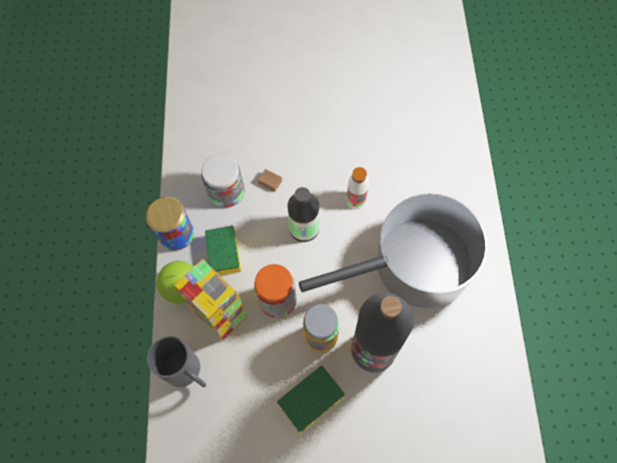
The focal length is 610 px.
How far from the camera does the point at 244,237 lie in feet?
4.143

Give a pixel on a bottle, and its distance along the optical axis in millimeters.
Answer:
[303, 215], 1143 millimeters

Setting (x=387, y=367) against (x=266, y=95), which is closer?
(x=387, y=367)

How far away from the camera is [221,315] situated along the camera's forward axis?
1.069m

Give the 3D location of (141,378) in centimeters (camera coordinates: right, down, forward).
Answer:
(-51.1, 44.9, 186.8)

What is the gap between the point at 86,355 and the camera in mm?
1897

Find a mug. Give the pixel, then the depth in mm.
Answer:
(173, 360), 1164 mm

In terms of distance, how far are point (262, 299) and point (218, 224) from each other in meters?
0.244

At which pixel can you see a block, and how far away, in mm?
(270, 180), 1289 mm

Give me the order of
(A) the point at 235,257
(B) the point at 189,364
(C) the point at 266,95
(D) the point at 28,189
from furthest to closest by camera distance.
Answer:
(D) the point at 28,189
(C) the point at 266,95
(A) the point at 235,257
(B) the point at 189,364

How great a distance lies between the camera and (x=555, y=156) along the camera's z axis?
7.009ft

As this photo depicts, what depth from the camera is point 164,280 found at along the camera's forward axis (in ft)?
3.781

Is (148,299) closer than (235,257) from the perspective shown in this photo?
No

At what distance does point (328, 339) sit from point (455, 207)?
0.363 meters

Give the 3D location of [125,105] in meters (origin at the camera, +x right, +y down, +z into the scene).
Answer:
(-0.676, -0.466, 2.250)

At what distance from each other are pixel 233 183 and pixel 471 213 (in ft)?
1.538

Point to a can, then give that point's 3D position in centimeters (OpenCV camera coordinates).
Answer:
(170,223), at (-26.3, -1.5, 115.8)

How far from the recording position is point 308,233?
1.216 meters

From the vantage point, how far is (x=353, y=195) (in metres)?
1.222

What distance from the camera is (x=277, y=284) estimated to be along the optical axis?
3.599 ft

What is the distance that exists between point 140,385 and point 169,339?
2.847 feet
